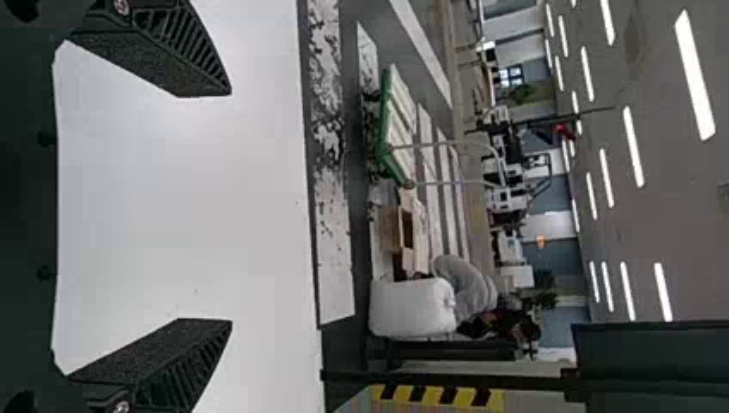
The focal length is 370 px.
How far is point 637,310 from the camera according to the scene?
690.0 centimetres

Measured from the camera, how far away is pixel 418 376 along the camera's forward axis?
1.52 m

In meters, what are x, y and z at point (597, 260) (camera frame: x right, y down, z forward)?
(6.288, 1.545, 10.270)

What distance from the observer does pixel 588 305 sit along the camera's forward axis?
11840 millimetres

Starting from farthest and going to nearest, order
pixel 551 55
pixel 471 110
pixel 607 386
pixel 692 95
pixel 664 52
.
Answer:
pixel 551 55 → pixel 471 110 → pixel 664 52 → pixel 692 95 → pixel 607 386

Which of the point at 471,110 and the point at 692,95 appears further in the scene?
the point at 471,110

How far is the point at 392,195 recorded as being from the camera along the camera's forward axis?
3.26 meters

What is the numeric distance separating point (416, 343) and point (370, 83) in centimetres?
208.1

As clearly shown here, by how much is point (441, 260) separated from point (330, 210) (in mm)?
1247

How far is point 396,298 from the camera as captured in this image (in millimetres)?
2386

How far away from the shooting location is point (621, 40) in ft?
18.85

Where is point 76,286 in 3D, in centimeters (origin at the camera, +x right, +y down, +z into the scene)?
(-22.9, 6.4, 28.8)

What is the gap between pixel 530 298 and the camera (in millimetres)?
12422

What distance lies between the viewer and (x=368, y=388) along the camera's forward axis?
2.36 metres

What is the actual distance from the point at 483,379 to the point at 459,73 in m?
6.86

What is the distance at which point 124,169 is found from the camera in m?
0.34

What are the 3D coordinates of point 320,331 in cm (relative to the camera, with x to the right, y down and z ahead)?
(-25.8, 65.6, 193.7)

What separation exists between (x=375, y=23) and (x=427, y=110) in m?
1.64

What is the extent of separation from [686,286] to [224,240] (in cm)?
580.9

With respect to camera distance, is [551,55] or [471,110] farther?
[551,55]

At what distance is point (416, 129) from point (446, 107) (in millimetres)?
2398

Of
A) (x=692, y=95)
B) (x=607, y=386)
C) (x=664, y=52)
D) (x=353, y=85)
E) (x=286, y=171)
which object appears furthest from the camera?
(x=664, y=52)

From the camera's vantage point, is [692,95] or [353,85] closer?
[353,85]
